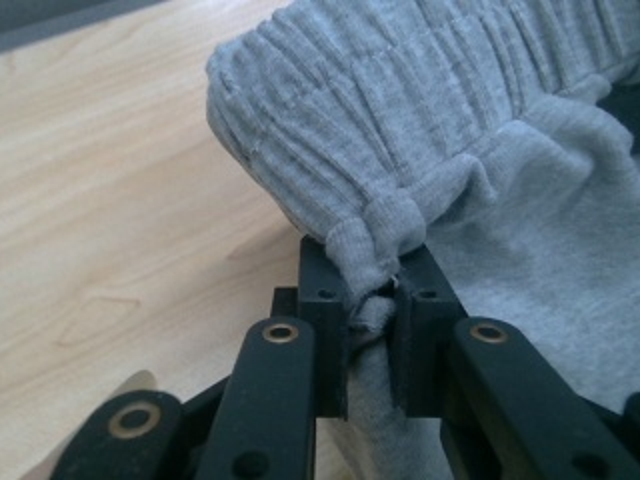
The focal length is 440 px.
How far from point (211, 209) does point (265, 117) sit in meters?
0.10

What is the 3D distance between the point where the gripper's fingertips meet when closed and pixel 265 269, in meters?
0.07

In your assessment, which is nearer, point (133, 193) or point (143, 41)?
point (133, 193)

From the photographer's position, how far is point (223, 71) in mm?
93

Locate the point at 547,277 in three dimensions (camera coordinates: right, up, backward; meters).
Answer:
(0.062, -0.010, -0.119)

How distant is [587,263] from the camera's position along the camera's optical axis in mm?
120

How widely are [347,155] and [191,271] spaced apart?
0.10 m

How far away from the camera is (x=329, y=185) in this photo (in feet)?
0.30

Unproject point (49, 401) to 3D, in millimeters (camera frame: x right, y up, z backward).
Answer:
(-92, -55, -145)

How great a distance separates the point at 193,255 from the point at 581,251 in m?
0.14

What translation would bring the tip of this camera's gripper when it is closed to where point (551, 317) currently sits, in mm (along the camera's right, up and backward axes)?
(54, -13, -3)

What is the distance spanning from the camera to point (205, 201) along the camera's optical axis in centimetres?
19.1

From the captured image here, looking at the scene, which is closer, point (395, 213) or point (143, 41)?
point (395, 213)

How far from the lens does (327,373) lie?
0.266 feet

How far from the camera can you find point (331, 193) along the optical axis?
0.09m

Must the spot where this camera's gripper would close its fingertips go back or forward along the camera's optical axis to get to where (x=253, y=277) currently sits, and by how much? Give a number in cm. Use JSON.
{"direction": "forward", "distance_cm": 5.9}

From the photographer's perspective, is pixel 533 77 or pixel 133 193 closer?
pixel 533 77

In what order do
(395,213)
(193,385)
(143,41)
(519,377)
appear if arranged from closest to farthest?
(519,377) < (395,213) < (193,385) < (143,41)

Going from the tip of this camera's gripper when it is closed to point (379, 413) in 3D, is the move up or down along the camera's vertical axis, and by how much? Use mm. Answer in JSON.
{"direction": "down", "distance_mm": 27}

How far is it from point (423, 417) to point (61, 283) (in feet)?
0.49

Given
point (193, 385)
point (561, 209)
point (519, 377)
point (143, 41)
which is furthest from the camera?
point (143, 41)

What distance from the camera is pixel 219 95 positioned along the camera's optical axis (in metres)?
0.09

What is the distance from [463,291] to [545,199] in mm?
31

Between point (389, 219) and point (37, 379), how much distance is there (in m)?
0.14

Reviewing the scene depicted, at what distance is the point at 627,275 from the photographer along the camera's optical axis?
0.394 feet

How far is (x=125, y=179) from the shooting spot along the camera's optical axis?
197 mm

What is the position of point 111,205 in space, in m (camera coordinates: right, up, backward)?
(-0.092, 0.015, -0.188)
